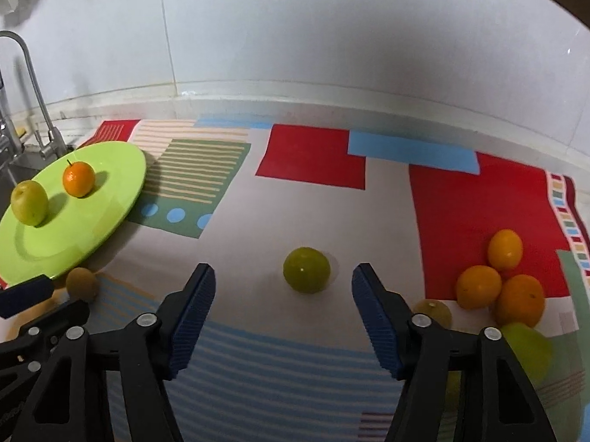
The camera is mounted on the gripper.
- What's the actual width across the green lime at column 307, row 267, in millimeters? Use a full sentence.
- The width of the green lime at column 307, row 267 is 29 mm.
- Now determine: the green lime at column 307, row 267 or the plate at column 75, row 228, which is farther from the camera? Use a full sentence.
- As for the green lime at column 307, row 267 and the plate at column 75, row 228, the farther away is the plate.
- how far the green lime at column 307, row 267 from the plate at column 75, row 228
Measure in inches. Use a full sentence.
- Between the green lime at column 307, row 267 and the plate at column 75, row 228, the distance is 8.7 in.
